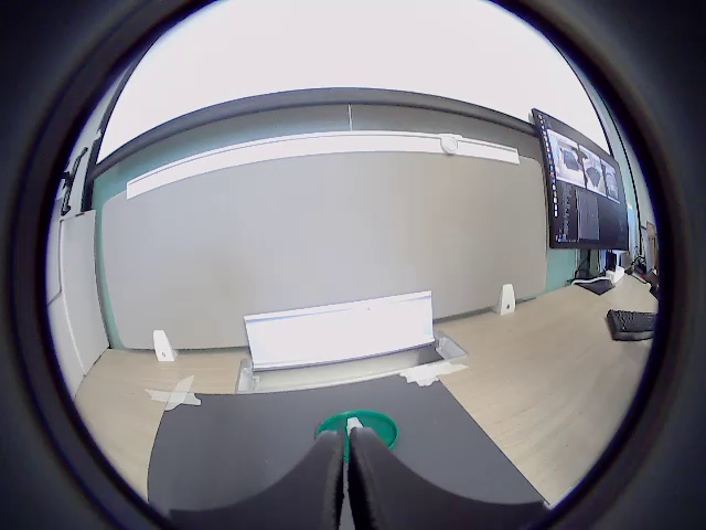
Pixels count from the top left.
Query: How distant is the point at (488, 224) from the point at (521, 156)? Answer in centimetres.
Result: 22.3 cm
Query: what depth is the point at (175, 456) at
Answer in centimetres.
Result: 20.8 cm
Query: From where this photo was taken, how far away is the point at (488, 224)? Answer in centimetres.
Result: 55.7 cm
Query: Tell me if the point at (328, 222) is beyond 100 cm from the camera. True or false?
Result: False
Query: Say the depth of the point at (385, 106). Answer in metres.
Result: 0.492 m
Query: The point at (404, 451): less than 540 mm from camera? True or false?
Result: True
